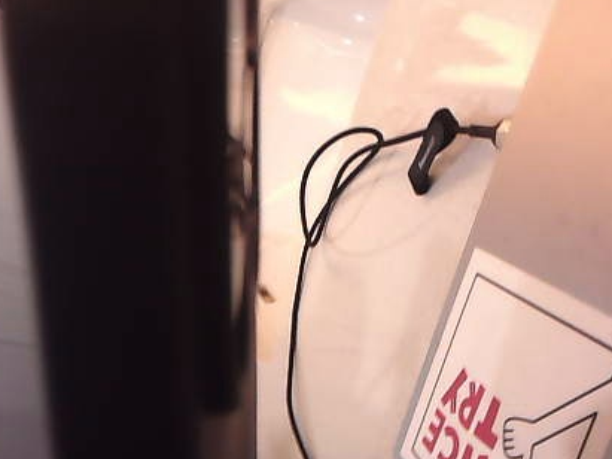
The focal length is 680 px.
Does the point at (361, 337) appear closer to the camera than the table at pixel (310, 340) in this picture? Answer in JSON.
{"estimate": true}
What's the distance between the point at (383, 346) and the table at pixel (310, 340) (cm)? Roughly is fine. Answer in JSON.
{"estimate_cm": 10}
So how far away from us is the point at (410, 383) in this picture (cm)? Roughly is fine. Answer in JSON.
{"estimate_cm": 32}
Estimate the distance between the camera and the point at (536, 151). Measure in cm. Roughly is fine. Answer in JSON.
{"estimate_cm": 24}
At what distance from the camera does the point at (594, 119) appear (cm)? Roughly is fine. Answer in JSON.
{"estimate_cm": 22}
